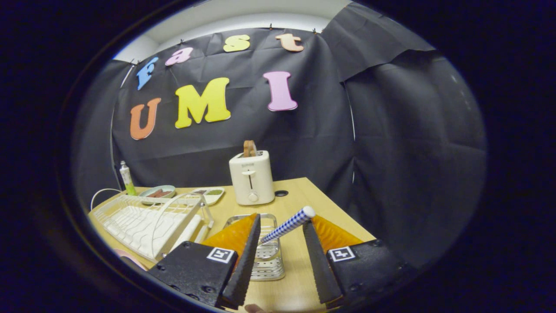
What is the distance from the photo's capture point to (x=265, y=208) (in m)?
0.382

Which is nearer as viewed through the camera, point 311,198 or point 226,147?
point 311,198

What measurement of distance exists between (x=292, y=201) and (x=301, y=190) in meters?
0.100

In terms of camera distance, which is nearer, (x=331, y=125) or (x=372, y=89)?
(x=372, y=89)

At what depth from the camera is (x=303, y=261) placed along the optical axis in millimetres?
162

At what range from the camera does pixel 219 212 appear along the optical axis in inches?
13.70

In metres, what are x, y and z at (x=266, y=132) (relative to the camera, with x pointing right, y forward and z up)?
(-0.083, 0.718, 0.162)

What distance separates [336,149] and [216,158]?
2.217ft

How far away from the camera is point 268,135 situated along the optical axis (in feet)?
2.368

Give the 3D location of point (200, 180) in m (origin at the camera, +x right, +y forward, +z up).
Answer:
(-0.438, 0.659, -0.126)

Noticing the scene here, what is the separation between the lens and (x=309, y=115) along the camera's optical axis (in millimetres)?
755

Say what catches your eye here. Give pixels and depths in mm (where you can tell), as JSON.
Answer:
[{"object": "white wire dish rack", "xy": [143, 219]}, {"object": "small green-and-white bottle", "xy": [127, 178]}, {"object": "spoon", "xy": [288, 225]}, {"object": "cream toaster", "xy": [252, 177], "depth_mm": 376}, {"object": "wooden table", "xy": [295, 287]}, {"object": "basket", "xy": [269, 264]}]

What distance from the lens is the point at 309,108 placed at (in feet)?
2.465

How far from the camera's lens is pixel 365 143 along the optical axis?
0.677 m

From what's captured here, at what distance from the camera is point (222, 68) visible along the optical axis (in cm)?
62.2

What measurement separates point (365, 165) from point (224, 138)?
789 millimetres

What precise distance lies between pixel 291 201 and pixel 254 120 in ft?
1.658

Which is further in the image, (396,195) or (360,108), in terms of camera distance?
(360,108)
